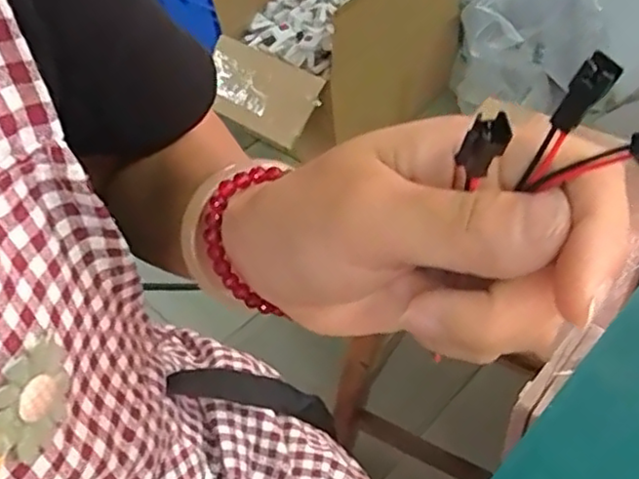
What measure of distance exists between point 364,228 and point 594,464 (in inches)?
8.34

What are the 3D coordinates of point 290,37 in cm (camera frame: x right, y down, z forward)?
(-5.4, -43.3, 138.1)

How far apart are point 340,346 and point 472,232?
64.7 centimetres

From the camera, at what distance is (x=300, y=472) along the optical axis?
0.404 m

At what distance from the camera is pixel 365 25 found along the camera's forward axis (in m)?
1.236

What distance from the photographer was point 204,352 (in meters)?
0.451

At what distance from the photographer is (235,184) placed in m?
0.227

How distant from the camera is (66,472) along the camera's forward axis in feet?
0.785

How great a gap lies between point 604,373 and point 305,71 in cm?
108.7

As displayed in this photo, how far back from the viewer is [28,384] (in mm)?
210

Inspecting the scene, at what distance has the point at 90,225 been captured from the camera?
0.243 m

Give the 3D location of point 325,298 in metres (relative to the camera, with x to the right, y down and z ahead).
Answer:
(0.003, 0.017, 0.191)

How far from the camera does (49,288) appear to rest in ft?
0.743

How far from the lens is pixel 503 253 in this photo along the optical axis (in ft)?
0.480

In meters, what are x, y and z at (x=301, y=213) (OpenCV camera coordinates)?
(-0.004, -0.007, 0.178)
